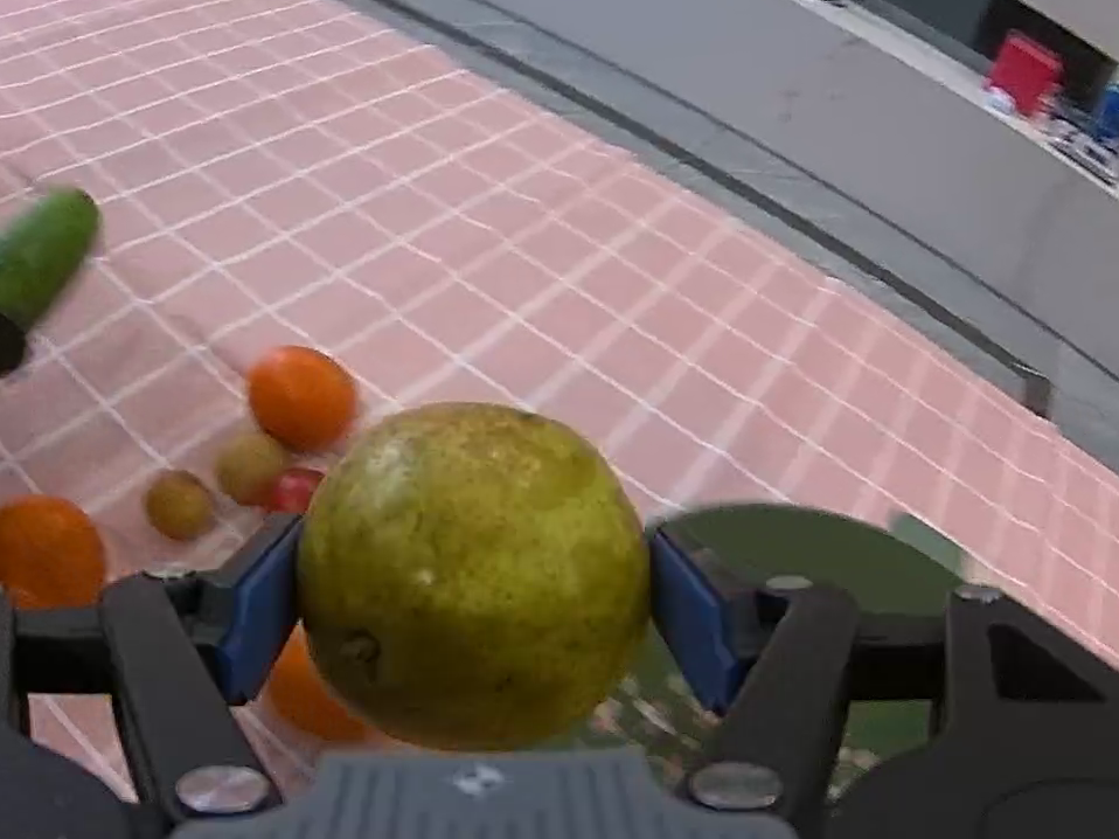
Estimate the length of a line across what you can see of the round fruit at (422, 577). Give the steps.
True size ≈ 5.1 cm
Edge pixels: (297, 577), (648, 577)
Size in the image = 648 - 297 = 351 px
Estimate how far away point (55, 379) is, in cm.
32.7
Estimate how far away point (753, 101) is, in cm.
161.3
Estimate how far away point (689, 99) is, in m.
1.692
